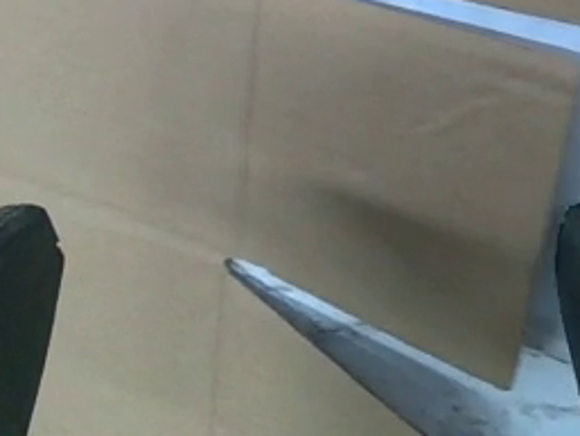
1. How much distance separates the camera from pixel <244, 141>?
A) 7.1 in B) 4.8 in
A
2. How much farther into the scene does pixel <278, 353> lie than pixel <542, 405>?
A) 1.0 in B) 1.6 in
A
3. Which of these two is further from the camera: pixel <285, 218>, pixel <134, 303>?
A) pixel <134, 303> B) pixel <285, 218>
A
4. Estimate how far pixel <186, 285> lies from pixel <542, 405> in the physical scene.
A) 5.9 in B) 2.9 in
B
